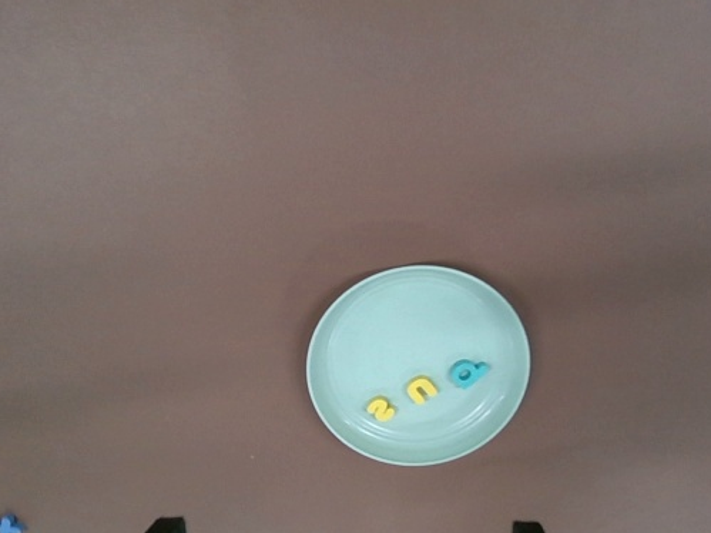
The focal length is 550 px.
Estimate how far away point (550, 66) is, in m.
0.419
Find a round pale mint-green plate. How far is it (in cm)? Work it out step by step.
Location: (405, 324)
Edge pixels: (307, 365), (529, 365)
Size in pixels = 529 - 307 = 222 px
Physical size ≈ 19.6 cm
Depth = focal length * physical size / size in pixels = 550 * 19.6 / 222 = 48.6 cm
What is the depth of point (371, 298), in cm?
48.2
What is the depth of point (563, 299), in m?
0.492
